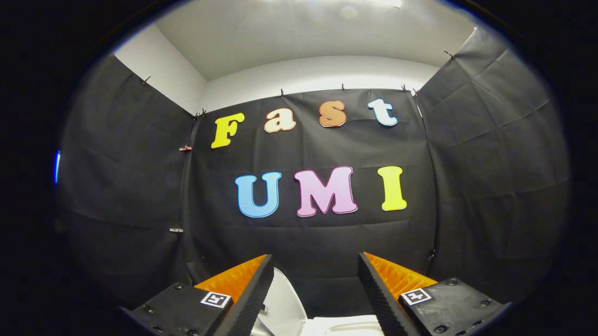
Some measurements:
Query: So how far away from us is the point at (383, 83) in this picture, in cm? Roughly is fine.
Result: 141
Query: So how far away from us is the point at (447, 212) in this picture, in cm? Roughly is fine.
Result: 77
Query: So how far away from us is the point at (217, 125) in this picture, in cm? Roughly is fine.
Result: 143
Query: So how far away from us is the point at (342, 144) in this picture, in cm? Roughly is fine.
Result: 113
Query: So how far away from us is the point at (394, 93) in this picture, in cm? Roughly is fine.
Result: 129
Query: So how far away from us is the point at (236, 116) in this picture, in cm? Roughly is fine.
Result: 144
